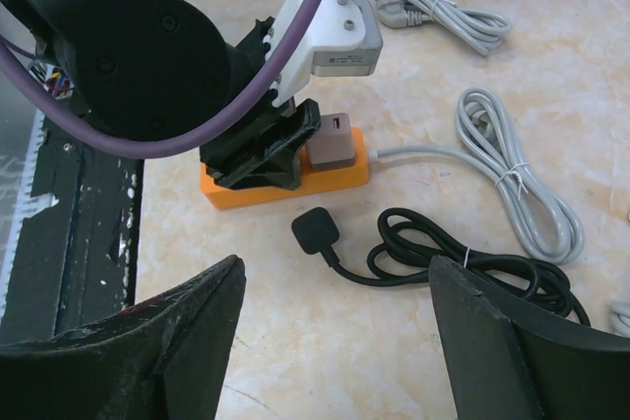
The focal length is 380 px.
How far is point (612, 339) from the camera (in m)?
0.069
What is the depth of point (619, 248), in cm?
32.9
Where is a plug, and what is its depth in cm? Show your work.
Position in the image: (314, 227)
Endpoints: (305, 212), (334, 265)
Size in pixels = sqrt((334 - 305)^2 + (265 - 212)^2) = 60 px
True size: about 5.2 cm
Depth = focal length * true size / size in pixels = 380 * 5.2 / 60 = 32.9 cm
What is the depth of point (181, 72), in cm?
15.0
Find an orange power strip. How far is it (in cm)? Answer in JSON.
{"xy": [322, 181], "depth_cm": 35.4}
